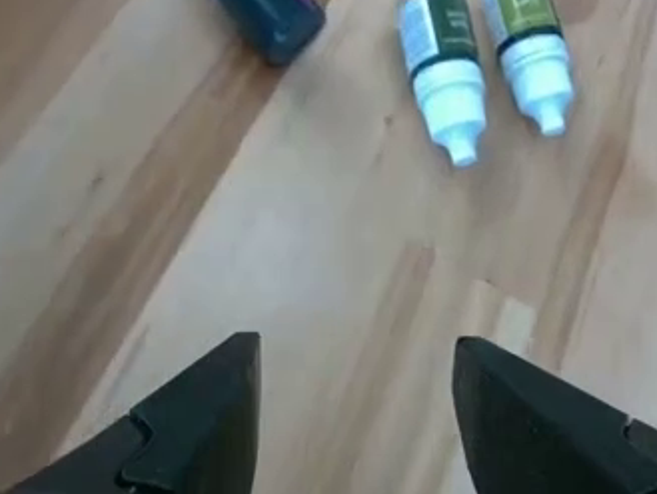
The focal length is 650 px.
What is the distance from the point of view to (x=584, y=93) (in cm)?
20.3

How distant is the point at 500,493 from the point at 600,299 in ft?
0.35

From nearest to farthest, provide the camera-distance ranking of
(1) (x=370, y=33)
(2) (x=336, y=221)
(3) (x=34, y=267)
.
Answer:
(3) (x=34, y=267), (2) (x=336, y=221), (1) (x=370, y=33)

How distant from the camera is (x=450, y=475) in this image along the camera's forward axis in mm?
152

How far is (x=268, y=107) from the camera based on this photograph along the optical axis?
6.71 inches

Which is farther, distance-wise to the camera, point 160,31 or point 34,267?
point 160,31

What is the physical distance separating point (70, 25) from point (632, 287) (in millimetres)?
167

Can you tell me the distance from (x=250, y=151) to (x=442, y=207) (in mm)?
53

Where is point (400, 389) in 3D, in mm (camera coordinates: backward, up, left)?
(-156, -34, -17)

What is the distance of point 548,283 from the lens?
17.7cm

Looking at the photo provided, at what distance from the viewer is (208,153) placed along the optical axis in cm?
16.1

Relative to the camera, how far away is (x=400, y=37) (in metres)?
0.19

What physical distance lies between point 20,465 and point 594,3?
215mm

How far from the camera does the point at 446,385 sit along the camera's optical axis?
0.16 m

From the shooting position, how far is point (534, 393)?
83 mm

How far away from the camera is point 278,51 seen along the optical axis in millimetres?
167

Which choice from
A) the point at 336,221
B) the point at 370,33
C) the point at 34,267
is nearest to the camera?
the point at 34,267

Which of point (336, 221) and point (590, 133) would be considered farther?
point (590, 133)

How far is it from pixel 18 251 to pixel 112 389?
0.04 meters

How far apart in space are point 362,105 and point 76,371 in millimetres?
100

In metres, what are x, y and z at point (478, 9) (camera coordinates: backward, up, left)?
(-0.201, 0.073, -0.046)

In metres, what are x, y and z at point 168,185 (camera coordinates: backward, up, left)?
(-0.156, 0.015, 0.039)

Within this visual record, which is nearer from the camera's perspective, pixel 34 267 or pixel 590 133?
pixel 34 267
